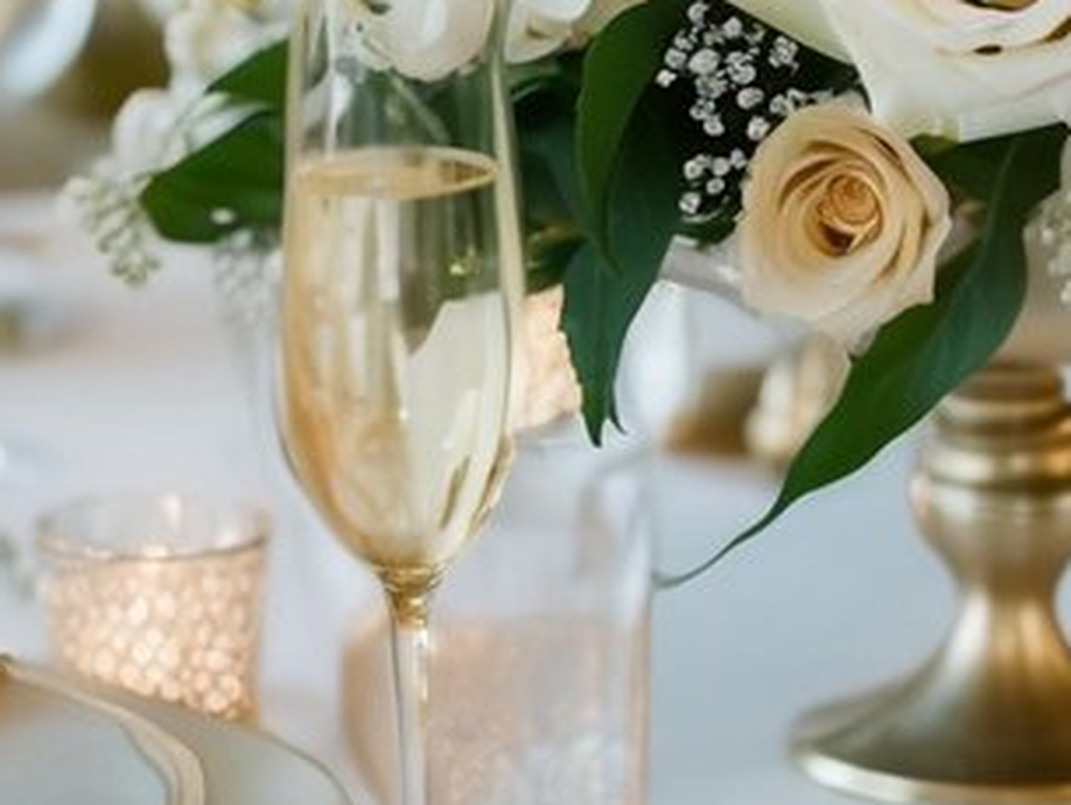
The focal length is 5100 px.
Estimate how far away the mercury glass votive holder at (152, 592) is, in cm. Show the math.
Edge pixels: (38, 603), (264, 603)
Physical size: about 5.5 cm
Size in pixels = 264 - 38 = 226 px
Distance = focal length * physical size / size in pixels = 5100 * 5.5 / 226 = 124.1 cm
